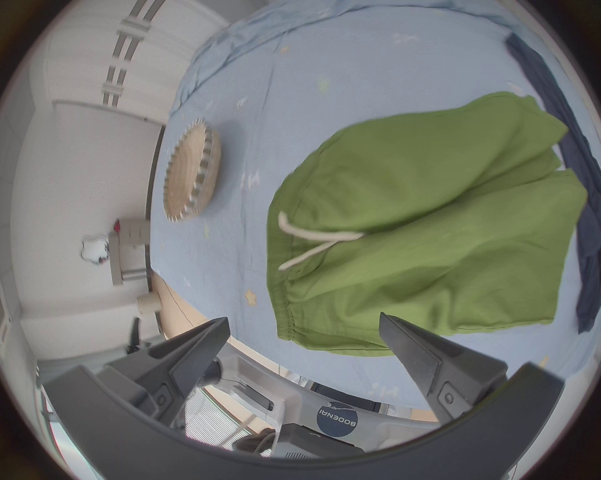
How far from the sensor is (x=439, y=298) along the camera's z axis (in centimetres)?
14.8

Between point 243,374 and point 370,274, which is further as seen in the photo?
point 243,374

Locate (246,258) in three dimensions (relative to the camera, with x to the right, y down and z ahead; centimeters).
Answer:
(-10.9, 3.8, 32.1)

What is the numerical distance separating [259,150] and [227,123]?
0.185m

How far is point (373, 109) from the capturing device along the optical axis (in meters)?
0.190

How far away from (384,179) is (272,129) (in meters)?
0.255

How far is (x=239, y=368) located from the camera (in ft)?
1.072

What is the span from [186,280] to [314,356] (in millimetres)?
477

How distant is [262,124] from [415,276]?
1.258 feet

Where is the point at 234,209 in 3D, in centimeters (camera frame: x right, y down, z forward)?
(-13.9, -6.6, 33.4)

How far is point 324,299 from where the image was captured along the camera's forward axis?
0.224 m

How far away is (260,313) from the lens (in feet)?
1.012

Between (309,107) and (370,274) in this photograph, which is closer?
(370,274)

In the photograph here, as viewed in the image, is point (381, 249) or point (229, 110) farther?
point (229, 110)

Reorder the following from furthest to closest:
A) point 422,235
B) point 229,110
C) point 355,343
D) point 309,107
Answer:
point 229,110, point 309,107, point 355,343, point 422,235

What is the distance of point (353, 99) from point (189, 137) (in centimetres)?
45.1

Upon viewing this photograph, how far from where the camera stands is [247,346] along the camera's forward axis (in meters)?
0.330

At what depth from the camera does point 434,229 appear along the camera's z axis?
11.7cm

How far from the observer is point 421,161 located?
122mm

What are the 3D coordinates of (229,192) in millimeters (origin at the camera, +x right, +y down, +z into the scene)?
(-157, -108, 341)

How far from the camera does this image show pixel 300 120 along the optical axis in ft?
0.823

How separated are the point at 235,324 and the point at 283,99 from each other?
1.691ft

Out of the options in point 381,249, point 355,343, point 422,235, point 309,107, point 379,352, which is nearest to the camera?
point 422,235
